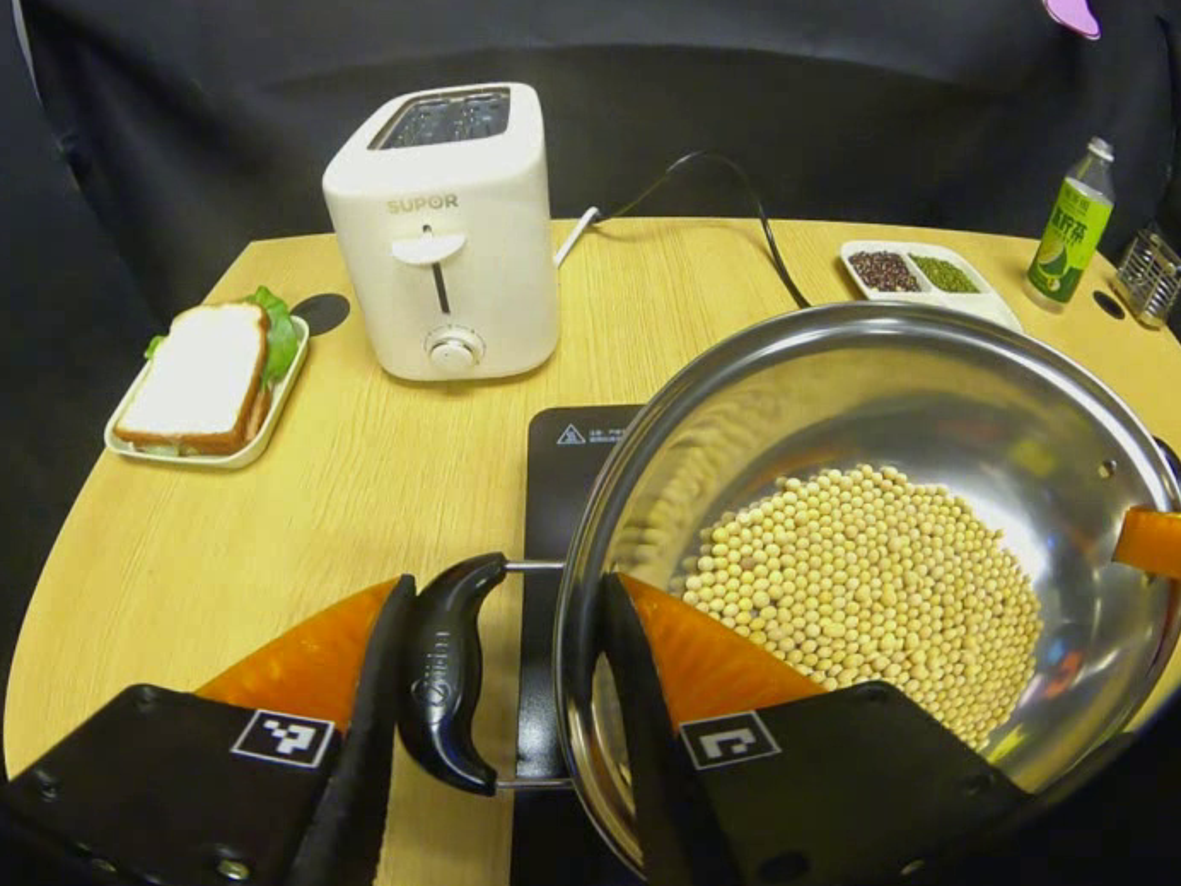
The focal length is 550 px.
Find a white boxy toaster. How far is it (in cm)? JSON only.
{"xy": [434, 178], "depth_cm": 24.0}
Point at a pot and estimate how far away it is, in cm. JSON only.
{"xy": [881, 383], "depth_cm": 19.4}
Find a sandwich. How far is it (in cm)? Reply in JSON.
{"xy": [222, 354], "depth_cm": 30.6}
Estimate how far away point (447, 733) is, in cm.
9.5
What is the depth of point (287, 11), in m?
0.374
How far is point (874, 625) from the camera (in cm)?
15.6
